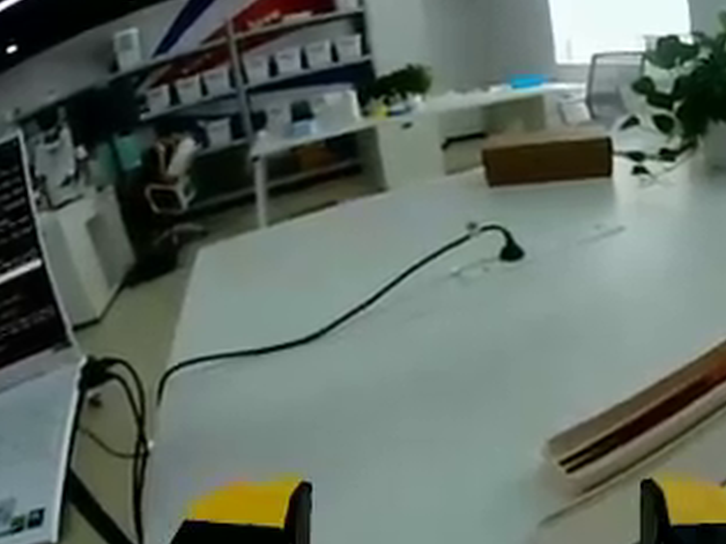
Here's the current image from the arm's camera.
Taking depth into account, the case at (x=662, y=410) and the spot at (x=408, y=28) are 6.15 m apart.
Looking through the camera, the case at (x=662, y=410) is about 0.35 m away.
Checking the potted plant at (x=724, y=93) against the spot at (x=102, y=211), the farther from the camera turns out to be the spot at (x=102, y=211).
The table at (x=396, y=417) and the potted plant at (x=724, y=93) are 0.97 m apart.
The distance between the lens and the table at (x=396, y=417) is 0.46 m.
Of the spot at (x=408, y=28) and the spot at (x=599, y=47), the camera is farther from the spot at (x=408, y=28).
